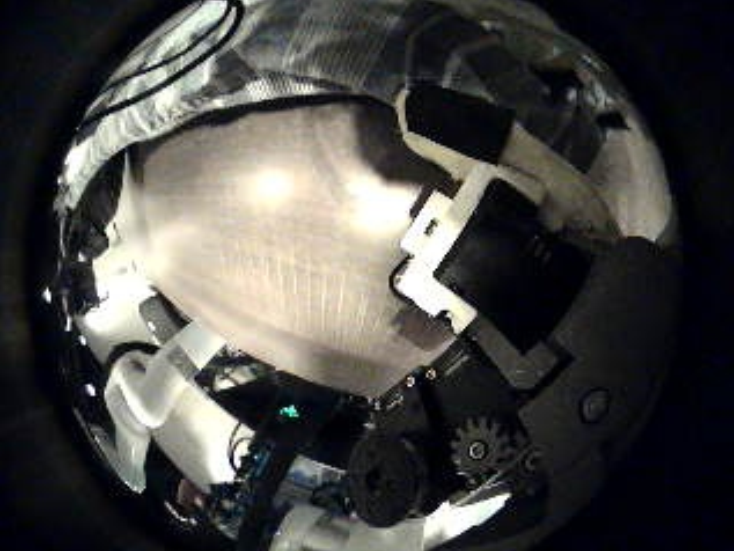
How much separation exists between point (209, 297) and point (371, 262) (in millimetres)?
174

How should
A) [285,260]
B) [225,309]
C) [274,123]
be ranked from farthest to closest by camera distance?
[225,309] > [285,260] > [274,123]

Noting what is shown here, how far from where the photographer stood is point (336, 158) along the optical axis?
0.060 meters

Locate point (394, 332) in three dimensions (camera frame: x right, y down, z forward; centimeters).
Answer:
(1.6, 3.3, 9.8)

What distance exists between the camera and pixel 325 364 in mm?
135

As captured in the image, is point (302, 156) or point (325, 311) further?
point (325, 311)

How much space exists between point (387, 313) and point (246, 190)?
10.1cm

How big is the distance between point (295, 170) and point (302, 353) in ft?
0.438

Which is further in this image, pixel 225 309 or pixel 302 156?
pixel 225 309

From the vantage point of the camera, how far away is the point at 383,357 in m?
0.113

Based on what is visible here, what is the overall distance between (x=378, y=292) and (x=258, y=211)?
0.251ft

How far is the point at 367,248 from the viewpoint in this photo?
77 millimetres

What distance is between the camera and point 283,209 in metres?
0.076

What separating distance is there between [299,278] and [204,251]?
9.4cm

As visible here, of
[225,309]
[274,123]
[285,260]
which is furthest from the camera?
[225,309]

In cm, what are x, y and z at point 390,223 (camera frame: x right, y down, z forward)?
(1.0, -2.1, 6.9)

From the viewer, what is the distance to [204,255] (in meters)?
0.108

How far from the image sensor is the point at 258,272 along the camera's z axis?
0.329ft

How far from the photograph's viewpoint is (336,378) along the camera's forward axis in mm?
144

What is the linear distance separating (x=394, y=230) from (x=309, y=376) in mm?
163

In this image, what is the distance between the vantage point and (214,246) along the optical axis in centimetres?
10.0

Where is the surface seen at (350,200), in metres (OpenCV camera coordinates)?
(-0.007, -0.031, 0.068)

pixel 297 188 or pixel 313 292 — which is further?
pixel 313 292
